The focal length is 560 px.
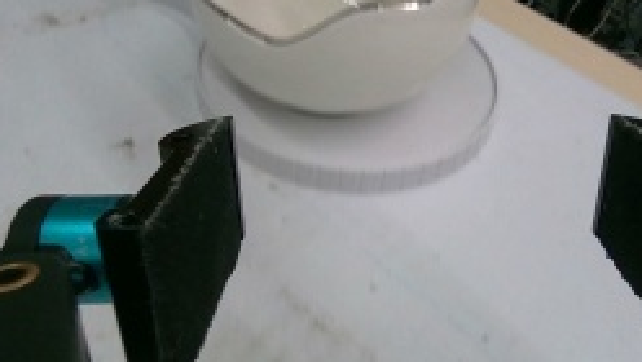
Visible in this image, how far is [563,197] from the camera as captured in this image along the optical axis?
0.27m

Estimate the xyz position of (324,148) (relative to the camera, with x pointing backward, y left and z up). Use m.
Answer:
(-0.263, -0.003, 0.015)

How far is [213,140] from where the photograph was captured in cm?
10.4

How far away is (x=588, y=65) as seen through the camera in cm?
38.1

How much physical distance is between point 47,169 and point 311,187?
0.12 metres

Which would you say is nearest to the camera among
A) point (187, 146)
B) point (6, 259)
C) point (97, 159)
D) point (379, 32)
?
point (6, 259)

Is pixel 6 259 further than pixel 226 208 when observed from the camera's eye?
No

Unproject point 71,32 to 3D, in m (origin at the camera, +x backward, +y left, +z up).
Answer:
(-0.338, 0.143, 0.086)

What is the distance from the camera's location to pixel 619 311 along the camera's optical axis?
0.752 ft

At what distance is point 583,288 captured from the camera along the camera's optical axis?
237 millimetres

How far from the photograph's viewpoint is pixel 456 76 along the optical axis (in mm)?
314

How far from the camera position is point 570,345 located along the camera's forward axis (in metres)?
0.22

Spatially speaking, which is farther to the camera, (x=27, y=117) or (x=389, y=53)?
(x=27, y=117)

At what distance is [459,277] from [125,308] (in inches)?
7.09

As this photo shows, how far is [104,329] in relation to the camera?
0.21 meters

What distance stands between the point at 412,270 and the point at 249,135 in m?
0.10

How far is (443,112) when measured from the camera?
0.953ft

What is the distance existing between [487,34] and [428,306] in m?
0.22

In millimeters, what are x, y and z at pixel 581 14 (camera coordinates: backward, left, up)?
(-1502, -725, 465)

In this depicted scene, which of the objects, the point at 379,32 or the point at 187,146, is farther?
the point at 379,32

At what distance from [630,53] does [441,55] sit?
5.098 feet

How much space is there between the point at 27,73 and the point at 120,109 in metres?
0.06

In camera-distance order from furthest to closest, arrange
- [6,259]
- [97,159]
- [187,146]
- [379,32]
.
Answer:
[97,159], [379,32], [187,146], [6,259]
